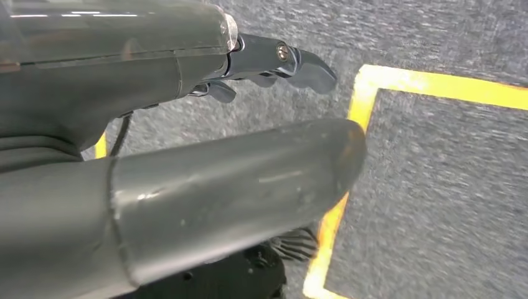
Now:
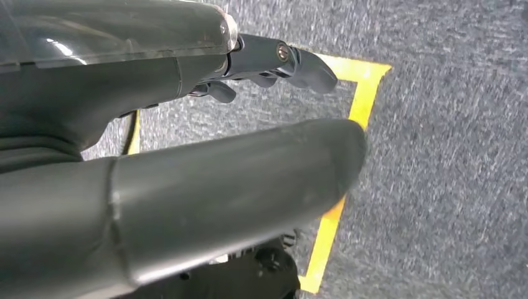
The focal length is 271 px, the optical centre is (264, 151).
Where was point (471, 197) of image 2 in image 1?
out of view
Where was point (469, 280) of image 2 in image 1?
out of view
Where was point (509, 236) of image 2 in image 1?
out of view
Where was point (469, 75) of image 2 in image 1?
out of view
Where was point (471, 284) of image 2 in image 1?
out of view
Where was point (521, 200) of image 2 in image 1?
out of view
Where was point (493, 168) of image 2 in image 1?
out of view
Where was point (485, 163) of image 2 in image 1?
out of view
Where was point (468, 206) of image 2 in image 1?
out of view
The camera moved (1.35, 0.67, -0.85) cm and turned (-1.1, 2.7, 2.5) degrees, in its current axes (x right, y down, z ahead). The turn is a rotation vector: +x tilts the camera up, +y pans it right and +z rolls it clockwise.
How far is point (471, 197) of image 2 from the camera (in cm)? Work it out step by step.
Same point in image 1: out of view, so can't triangulate
Estimated depth ≈ 13.4 cm
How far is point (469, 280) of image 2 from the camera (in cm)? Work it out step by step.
Same point in image 1: out of view, so can't triangulate
Estimated depth ≈ 14.5 cm
